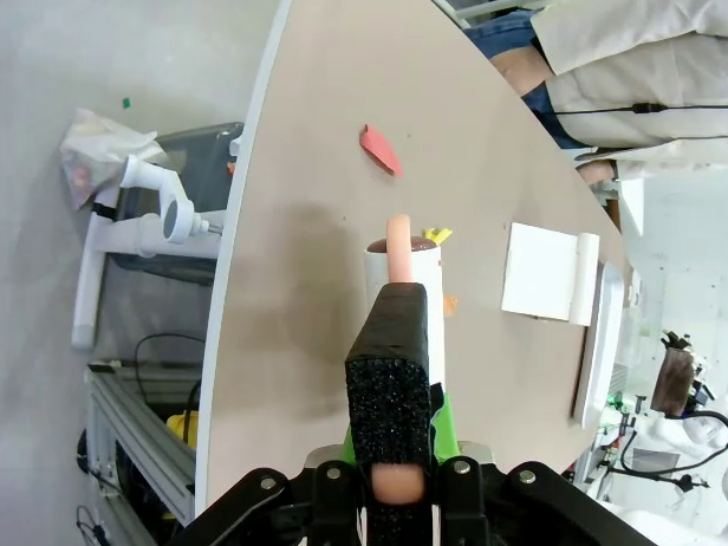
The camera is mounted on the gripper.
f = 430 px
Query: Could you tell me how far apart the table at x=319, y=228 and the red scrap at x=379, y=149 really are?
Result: 7.7 cm.
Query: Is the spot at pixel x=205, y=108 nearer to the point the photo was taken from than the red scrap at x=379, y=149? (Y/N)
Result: N.
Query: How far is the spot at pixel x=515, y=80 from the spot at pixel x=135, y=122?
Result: 86.6 cm.
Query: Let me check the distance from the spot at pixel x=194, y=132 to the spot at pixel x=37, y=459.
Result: 83.6 cm.
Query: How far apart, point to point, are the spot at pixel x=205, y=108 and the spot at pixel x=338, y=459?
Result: 115.3 cm.
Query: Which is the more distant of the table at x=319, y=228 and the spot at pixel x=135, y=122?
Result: The spot at pixel x=135, y=122.
